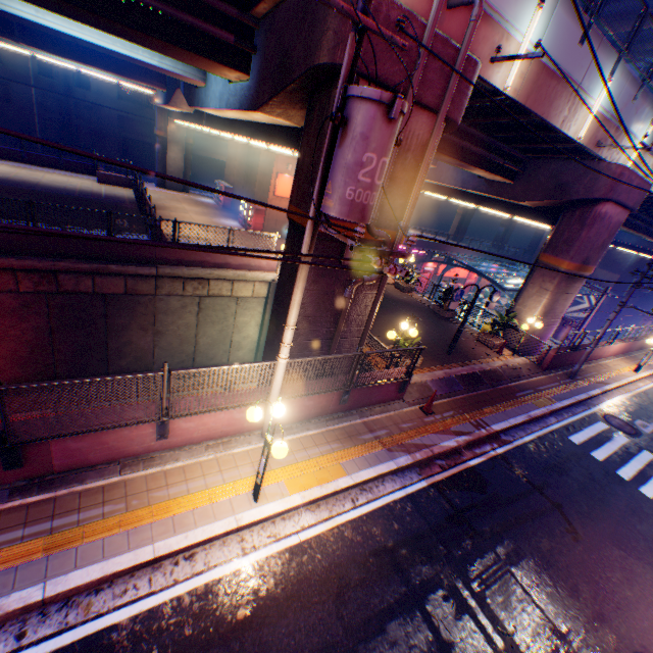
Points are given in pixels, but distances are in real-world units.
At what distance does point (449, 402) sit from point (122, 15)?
45.6 ft

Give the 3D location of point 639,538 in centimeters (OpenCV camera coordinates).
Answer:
(818, 554, 854)

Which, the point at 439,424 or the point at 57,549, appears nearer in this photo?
the point at 57,549

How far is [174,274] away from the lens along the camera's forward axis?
50.7ft

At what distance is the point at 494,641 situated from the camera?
5.65m

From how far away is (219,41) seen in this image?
8469mm

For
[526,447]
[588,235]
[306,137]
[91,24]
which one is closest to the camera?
[306,137]

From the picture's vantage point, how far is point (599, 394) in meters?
16.0

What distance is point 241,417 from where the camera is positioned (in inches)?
302

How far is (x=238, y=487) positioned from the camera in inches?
265

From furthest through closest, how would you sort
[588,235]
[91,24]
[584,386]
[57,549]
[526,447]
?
[584,386] → [588,235] → [526,447] → [91,24] → [57,549]

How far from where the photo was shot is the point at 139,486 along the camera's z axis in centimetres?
624

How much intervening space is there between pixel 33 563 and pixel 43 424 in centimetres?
210

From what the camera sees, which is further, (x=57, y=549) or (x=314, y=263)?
(x=57, y=549)

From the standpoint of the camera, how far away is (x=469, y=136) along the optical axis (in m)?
14.0

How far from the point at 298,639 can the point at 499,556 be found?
4.66 metres

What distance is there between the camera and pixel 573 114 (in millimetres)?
11422

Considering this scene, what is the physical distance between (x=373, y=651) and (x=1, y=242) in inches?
661

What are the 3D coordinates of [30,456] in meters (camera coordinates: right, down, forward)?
(-5.11, 2.24, 5.63)

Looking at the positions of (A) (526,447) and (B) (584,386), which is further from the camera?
(B) (584,386)

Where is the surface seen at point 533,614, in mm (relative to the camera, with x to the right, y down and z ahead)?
(3920, 5469, 6195)

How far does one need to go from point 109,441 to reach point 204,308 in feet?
38.3

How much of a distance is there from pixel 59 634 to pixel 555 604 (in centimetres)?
852
